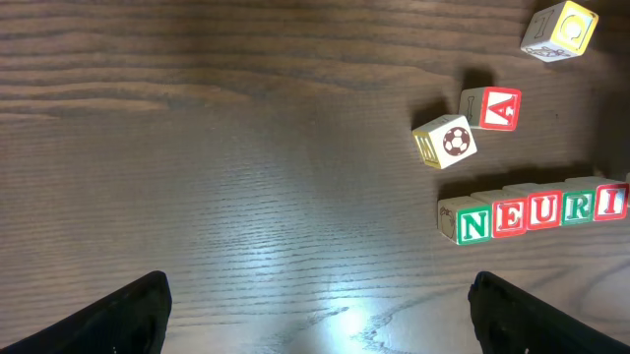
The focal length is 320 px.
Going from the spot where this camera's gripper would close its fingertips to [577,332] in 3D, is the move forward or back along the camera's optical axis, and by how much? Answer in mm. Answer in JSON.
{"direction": "back", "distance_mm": 34}

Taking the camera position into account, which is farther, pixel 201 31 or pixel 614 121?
pixel 614 121

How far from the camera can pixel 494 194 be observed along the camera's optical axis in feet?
0.854

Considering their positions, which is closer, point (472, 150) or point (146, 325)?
point (146, 325)

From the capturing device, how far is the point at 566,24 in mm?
227

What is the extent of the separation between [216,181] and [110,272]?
0.110 metres

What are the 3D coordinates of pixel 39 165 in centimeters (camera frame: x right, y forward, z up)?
(-20.0, 22.8, 0.9)

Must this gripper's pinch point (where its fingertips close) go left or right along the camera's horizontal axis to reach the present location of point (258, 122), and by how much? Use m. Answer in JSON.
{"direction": "left", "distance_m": 0.044}

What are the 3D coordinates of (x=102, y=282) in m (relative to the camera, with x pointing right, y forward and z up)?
(-0.168, 0.248, -0.082)

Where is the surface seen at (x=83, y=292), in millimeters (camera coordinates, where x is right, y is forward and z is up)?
(-183, 248, -90)

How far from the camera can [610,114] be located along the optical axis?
0.277 m

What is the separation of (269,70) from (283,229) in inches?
4.87

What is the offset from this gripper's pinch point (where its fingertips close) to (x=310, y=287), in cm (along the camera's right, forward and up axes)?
(-0.5, 17.5, -5.9)

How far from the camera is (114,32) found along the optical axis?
219mm

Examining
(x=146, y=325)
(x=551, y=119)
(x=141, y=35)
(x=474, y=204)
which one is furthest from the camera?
(x=551, y=119)

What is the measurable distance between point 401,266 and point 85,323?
0.810ft

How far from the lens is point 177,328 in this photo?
0.262 metres

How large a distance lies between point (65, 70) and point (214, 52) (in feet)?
0.335

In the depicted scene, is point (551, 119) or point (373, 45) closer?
point (373, 45)

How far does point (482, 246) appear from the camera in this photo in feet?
0.931

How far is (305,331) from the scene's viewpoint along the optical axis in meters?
0.276

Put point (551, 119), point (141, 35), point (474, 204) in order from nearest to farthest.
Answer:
point (141, 35), point (474, 204), point (551, 119)

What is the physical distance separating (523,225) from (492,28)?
158 mm

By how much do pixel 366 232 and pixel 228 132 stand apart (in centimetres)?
13.7

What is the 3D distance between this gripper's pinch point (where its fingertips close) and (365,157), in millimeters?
173

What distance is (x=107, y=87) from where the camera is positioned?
0.225 meters

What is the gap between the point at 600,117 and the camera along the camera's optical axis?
27.7 centimetres
